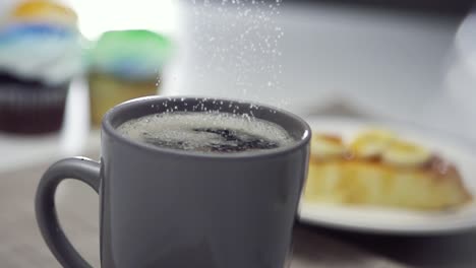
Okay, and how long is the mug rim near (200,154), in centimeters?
8.5 cm.
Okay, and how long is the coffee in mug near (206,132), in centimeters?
7.5 cm.
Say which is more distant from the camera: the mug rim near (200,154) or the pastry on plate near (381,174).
The pastry on plate.
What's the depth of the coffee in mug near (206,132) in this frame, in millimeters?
470 mm.
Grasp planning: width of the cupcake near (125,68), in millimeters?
80 mm.
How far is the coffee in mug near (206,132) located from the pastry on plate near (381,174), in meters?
0.232 m.
